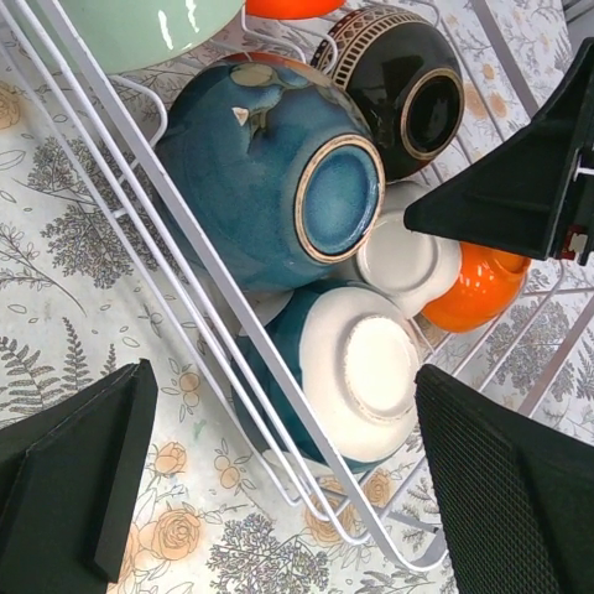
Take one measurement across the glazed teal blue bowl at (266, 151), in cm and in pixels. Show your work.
Real size ≈ 10.7 cm
Opposite edges: (212, 64), (339, 261)
Size in pixels = sqrt((339 - 212)^2 + (261 - 64)^2) = 234 px
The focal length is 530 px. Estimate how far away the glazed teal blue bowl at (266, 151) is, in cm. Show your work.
Distance = focal length * real size / size in pixels = 530 * 10.7 / 234 = 24.2 cm
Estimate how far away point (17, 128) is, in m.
0.284
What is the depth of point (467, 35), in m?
0.569
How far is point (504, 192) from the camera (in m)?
0.267
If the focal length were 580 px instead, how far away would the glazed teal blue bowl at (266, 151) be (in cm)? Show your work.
Distance = focal length * real size / size in pixels = 580 * 10.7 / 234 = 26.5 cm
